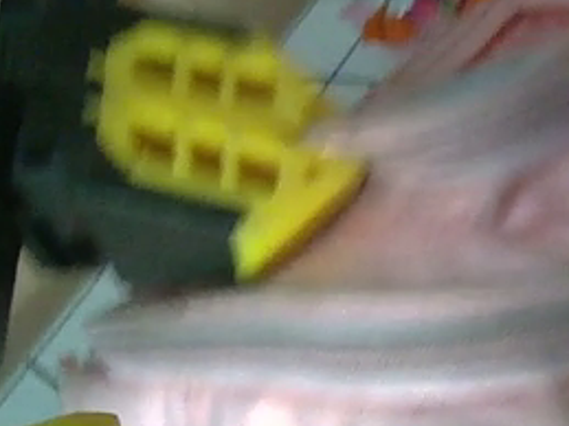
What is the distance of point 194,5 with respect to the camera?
0.82 metres

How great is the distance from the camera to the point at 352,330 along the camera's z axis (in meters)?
0.18

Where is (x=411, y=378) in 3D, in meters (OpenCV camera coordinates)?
(0.026, 0.033, 0.176)

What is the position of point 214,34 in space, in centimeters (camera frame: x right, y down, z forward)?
(-1.6, -4.3, 20.6)

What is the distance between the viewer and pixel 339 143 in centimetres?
19.9

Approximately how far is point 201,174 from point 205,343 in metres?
0.04

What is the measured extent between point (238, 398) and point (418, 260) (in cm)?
5.6

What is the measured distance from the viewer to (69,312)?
2.285ft

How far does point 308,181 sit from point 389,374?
0.05 metres

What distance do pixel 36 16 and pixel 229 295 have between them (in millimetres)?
76

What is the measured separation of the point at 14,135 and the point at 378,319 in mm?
87

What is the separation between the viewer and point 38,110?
18.6cm

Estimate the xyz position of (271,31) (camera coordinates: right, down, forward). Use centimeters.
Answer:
(-1.3, -18.4, 87.1)

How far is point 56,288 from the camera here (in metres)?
0.73

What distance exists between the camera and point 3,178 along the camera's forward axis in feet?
0.61

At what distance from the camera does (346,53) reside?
2.272 feet

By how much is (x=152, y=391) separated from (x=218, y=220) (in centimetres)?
6.1

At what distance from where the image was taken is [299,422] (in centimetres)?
19.7
